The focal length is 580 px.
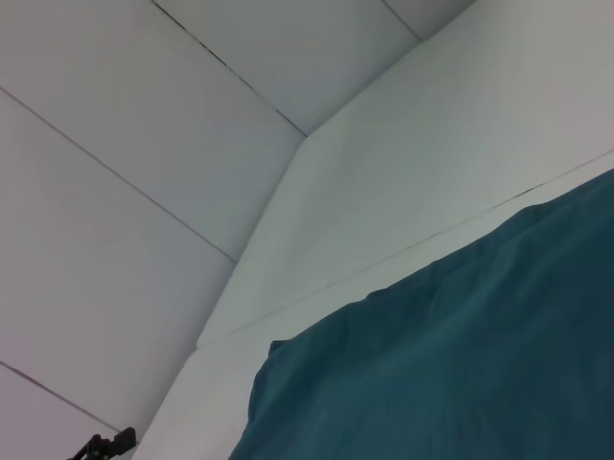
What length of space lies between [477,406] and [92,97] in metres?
0.953

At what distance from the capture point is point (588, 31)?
0.612 meters

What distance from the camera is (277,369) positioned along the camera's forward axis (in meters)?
0.688

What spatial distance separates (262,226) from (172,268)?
0.672ft

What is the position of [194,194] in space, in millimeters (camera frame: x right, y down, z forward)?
(-238, -78, 1171)

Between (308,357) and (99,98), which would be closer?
(308,357)

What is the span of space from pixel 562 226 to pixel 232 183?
86.6 centimetres

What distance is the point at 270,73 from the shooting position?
125.0 cm

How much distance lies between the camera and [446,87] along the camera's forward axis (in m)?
0.844

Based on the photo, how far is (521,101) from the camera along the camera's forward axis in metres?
0.633

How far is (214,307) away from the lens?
3.693 feet

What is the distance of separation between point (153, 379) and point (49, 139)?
0.464 metres

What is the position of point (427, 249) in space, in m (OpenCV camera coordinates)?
(0.117, 0.017, 0.592)

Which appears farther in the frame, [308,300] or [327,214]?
[327,214]

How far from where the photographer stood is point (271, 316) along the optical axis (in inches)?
32.60

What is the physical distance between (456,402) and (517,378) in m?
0.051

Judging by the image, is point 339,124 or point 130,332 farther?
point 339,124

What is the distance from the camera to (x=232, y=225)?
1201mm

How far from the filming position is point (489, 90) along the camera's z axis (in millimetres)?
718

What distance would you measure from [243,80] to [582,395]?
1.089 m

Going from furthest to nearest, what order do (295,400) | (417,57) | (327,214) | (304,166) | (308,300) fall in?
(304,166) > (417,57) > (327,214) > (308,300) > (295,400)

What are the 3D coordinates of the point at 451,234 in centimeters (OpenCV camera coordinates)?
(13.7, 0.2, 57.3)

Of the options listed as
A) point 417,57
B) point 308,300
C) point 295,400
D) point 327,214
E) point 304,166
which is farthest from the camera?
point 304,166
